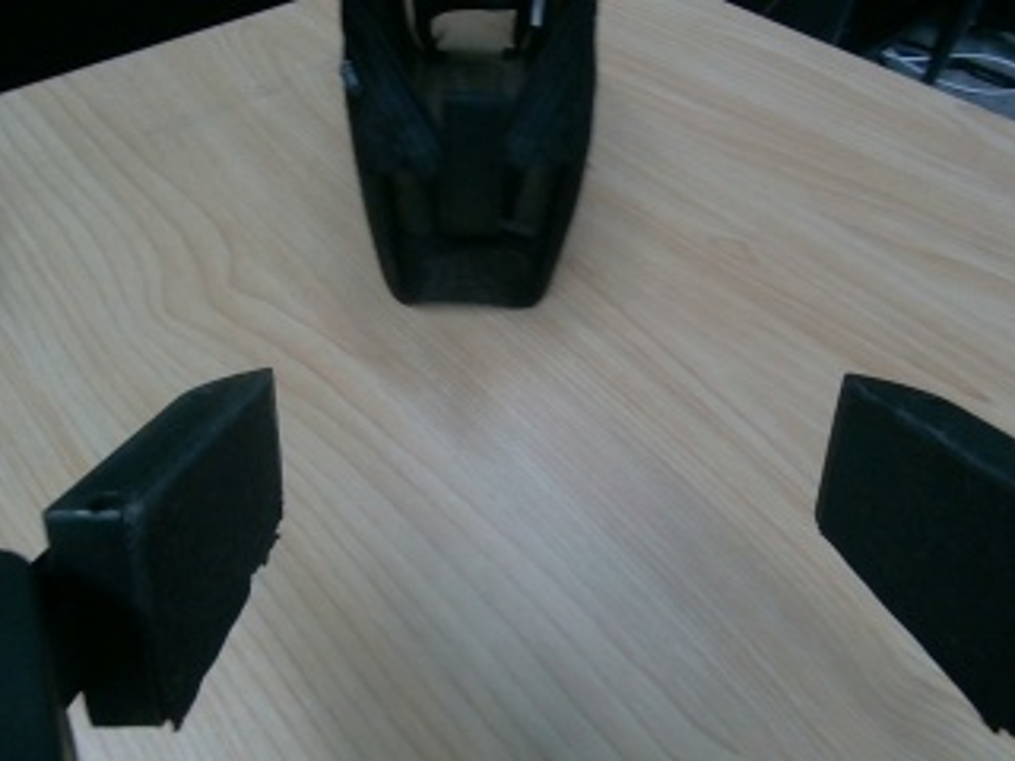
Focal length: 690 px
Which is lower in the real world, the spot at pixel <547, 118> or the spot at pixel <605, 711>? The spot at pixel <605, 711>
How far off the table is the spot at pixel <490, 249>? 0.029 meters
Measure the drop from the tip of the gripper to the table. 0.089 meters
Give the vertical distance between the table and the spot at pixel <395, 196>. 0.048 meters
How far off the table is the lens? 0.181 meters
